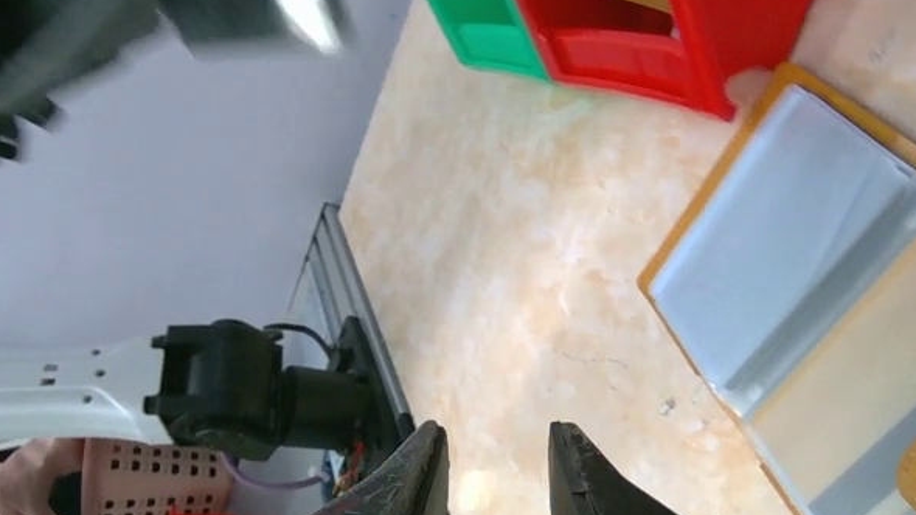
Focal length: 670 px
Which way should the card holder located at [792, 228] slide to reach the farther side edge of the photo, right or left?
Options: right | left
left

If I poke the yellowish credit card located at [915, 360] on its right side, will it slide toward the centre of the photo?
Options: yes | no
yes

